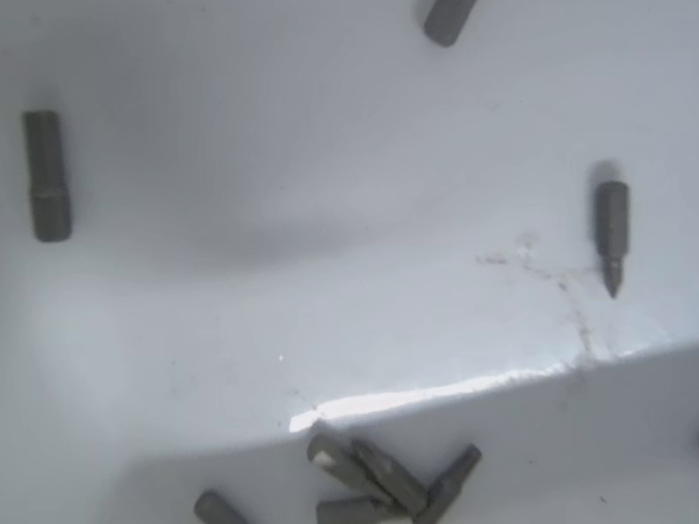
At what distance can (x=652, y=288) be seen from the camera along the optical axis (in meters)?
0.141

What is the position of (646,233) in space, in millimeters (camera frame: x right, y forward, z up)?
(67, 137, 6)

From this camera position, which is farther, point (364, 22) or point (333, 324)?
point (333, 324)

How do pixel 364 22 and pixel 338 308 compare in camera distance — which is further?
pixel 338 308

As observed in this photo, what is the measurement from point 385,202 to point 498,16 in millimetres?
42

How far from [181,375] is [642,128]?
0.115 meters

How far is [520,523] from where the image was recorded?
15.8 cm

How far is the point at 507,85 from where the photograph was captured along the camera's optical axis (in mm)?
123

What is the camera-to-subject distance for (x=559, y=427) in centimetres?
15.2

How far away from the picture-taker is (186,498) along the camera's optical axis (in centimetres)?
15.1

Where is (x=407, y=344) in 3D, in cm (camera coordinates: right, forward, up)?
(1.3, 14.2, -1.8)

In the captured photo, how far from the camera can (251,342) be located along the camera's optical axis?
0.139 metres

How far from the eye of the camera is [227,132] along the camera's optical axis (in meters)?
0.122

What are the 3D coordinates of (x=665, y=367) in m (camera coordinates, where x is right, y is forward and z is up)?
(0.076, 0.149, -0.023)

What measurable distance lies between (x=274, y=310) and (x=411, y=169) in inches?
1.70

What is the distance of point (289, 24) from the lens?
11.5 centimetres

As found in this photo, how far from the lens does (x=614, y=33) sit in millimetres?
122

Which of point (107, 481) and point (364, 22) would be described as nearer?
point (364, 22)

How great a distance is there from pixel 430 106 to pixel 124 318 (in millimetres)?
81

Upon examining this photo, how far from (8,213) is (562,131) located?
118 mm
